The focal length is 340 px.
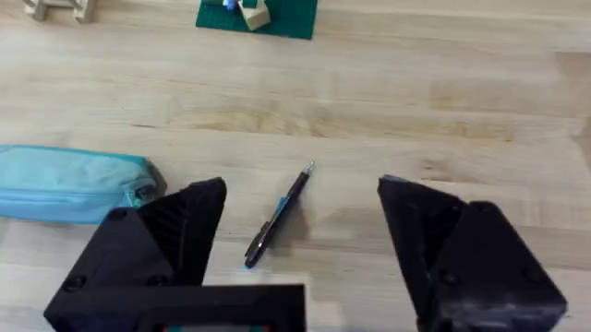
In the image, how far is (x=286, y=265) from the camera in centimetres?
39.0

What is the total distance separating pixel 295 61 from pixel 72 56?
11.93 inches

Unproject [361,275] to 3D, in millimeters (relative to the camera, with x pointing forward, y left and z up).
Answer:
(385, -71, -130)

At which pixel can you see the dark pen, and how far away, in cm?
(279, 214), 39.3 cm

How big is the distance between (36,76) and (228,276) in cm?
37.4

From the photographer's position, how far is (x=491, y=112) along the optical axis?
1.376ft

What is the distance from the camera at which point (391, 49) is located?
1.453 ft

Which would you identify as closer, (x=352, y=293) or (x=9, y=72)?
(x=352, y=293)

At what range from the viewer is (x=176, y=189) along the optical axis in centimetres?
41.1

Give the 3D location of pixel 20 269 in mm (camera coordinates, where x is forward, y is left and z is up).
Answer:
(400, 331, -129)

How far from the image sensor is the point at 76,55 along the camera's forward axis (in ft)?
1.50

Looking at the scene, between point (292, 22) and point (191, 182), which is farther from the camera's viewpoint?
point (292, 22)

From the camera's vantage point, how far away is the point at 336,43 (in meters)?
0.45

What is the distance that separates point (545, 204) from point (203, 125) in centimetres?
42.1

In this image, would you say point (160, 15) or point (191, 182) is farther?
point (160, 15)

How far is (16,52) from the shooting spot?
462 mm

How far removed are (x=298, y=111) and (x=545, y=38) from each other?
33.5cm

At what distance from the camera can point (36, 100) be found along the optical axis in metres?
0.45
